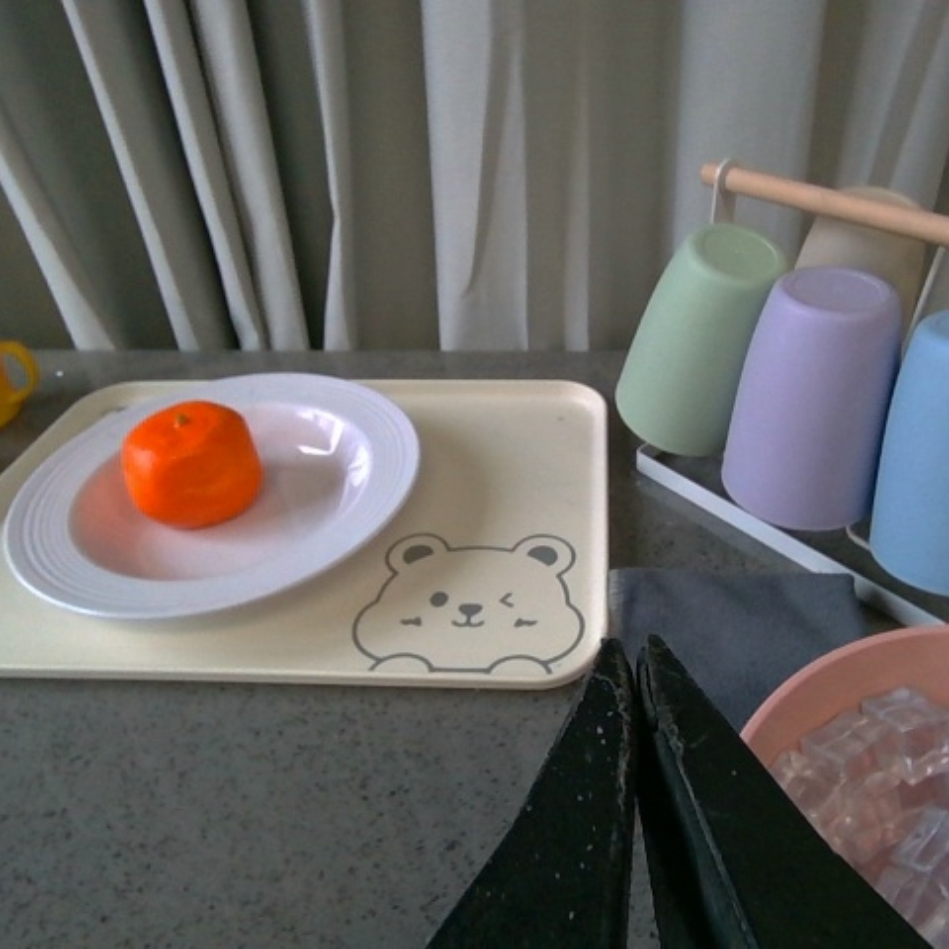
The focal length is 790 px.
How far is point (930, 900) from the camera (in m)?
0.224
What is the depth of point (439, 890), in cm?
28.3
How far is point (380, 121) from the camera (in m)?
0.540
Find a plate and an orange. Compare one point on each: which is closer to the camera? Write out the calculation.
Plate: pixel (339, 449), depth ~ 50.0 cm
Orange: pixel (188, 459), depth ~ 42.1 cm
Depths: 42.1 < 50.0
Closer: orange
